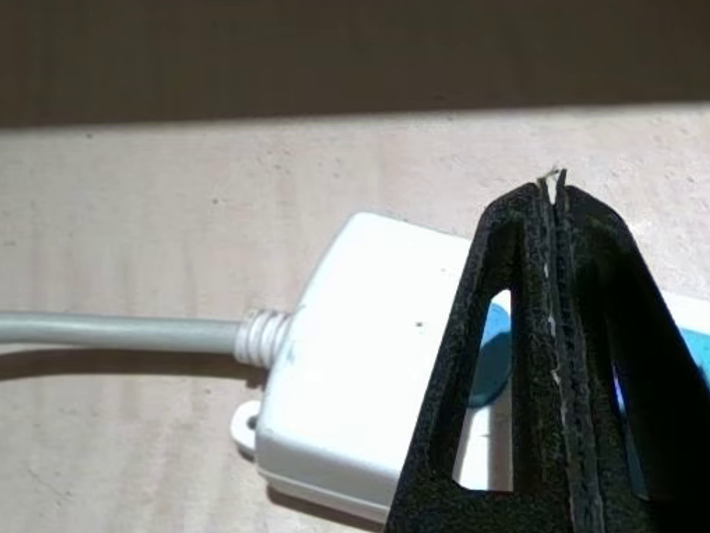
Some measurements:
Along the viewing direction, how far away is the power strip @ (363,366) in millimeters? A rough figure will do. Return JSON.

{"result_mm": 165}

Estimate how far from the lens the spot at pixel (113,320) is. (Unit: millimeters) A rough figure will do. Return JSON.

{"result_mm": 196}

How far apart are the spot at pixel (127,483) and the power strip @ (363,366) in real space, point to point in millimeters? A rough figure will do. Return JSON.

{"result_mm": 58}

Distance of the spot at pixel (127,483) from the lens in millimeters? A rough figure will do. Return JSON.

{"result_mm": 189}

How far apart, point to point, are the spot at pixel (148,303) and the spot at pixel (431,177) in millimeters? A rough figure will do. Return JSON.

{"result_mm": 71}

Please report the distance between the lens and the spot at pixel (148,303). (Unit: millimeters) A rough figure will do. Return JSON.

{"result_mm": 209}

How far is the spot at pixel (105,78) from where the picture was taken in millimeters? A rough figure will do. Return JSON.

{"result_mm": 244}

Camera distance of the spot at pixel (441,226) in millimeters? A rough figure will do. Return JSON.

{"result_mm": 212}

